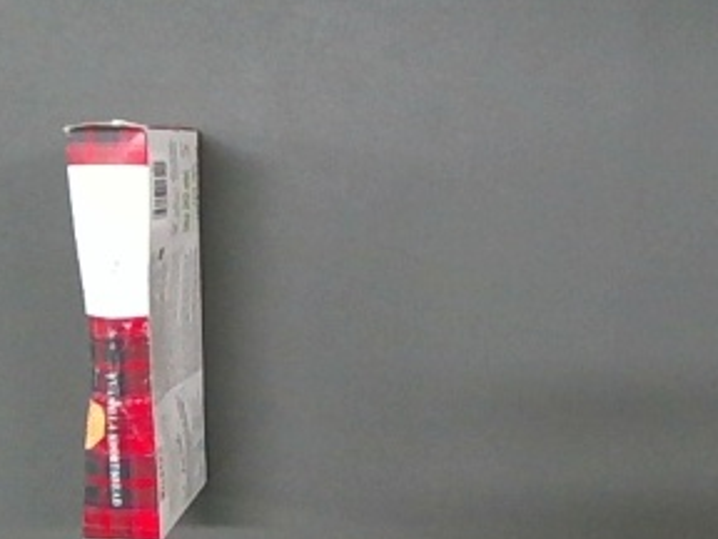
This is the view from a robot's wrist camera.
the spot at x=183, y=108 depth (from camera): 0.538 meters.
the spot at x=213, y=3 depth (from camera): 0.531 meters.
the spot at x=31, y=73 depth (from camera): 0.541 meters.
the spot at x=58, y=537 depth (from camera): 0.581 meters.
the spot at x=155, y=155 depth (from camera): 0.459 meters.
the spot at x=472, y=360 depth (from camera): 0.547 meters.
